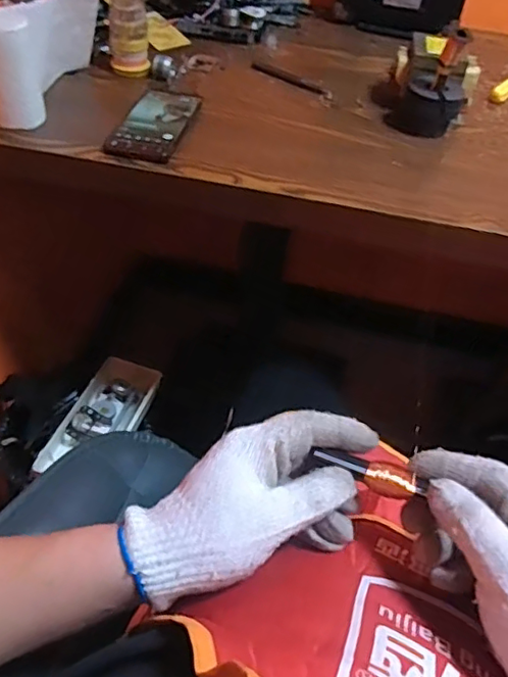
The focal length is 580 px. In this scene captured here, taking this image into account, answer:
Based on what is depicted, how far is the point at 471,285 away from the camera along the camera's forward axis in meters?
1.172

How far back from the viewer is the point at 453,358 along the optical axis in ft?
4.101

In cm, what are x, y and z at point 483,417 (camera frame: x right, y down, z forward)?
(48.6, 16.7, 124.1)

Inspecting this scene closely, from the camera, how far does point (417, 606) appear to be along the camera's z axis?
0.344 m

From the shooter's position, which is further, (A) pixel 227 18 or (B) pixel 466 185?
(A) pixel 227 18

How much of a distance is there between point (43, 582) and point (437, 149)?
621 mm

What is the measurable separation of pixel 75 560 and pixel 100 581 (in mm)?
19

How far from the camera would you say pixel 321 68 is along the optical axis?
0.849 meters

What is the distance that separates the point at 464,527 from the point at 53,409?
2.571ft

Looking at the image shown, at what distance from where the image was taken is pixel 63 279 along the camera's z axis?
113.3cm

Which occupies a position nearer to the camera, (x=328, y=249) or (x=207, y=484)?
(x=207, y=484)

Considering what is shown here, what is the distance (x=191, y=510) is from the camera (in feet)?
1.108

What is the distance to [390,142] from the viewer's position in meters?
0.702

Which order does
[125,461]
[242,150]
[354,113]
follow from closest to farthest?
[125,461], [242,150], [354,113]

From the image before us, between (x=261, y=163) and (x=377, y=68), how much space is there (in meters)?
0.332

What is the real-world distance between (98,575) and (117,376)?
68.9 centimetres

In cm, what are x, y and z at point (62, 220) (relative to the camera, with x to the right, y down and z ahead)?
(-35.1, -21.7, 105.8)

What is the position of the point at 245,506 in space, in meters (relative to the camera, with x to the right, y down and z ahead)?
(-0.005, 0.098, 0.335)

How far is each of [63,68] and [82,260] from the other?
466 millimetres

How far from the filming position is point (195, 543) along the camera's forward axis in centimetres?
33.0

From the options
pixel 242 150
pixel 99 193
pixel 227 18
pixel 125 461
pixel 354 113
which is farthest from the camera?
pixel 99 193

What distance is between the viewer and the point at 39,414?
953 mm

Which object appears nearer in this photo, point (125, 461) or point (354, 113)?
point (125, 461)
